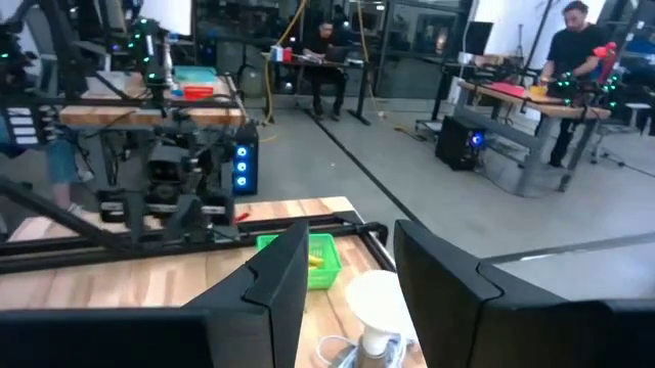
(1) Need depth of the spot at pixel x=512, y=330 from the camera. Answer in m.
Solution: I'd estimate 0.057 meters.
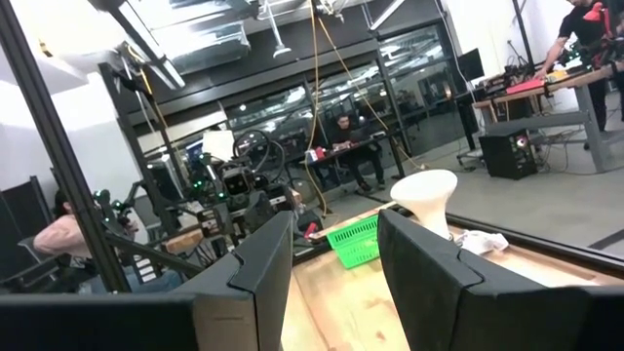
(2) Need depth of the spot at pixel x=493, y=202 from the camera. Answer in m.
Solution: I'd estimate 2.659 meters.
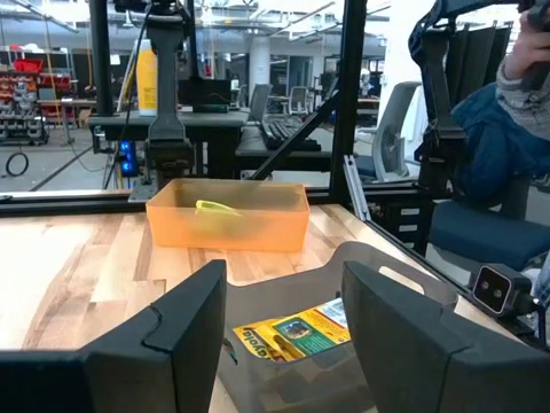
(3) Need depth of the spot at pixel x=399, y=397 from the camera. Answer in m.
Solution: I'd estimate 0.075 meters.
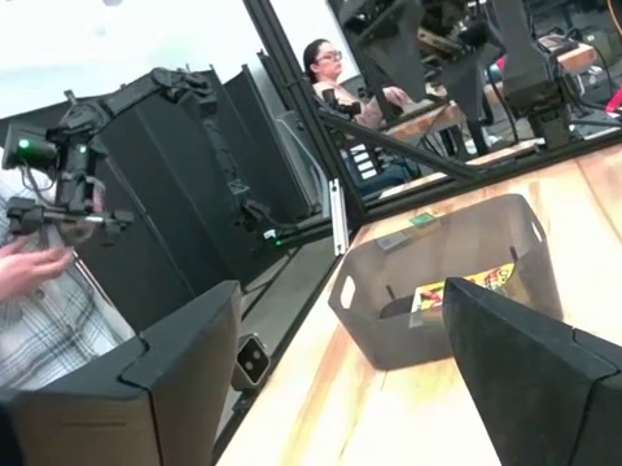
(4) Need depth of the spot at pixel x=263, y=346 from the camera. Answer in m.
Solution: I'd estimate 0.503 meters.
